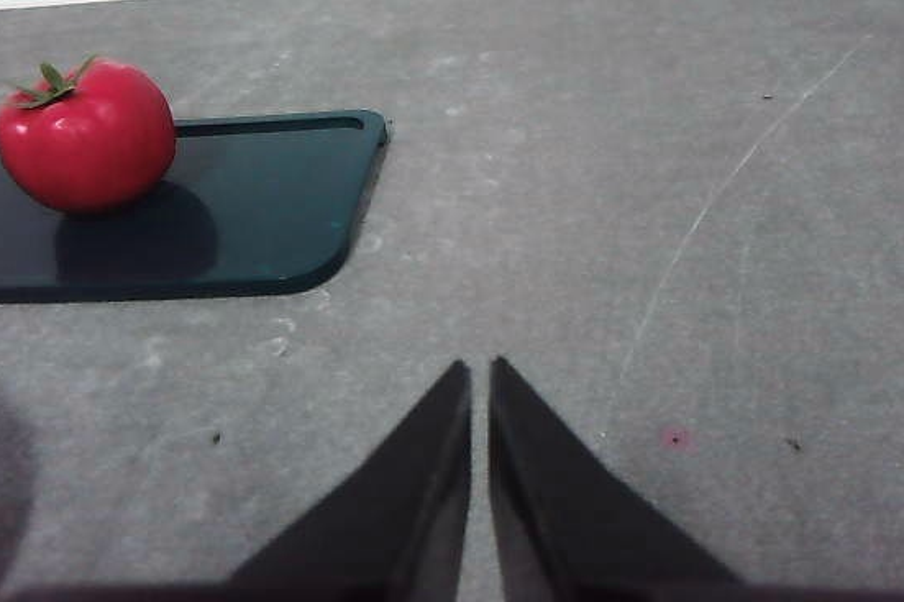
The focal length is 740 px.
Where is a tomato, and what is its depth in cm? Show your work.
Location: (87, 135)
Endpoints: (76, 70), (95, 211)
Span in pixels = √((95 - 76)² + (211 - 70)²) = 142 px
True span ≈ 7.1 cm
Distance = focal length × true span / span in pixels = 740 × 7.1 / 142 = 37.0 cm
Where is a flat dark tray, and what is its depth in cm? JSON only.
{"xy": [251, 210], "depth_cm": 37.8}
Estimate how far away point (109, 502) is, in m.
0.246
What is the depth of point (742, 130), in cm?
41.1
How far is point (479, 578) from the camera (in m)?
0.213
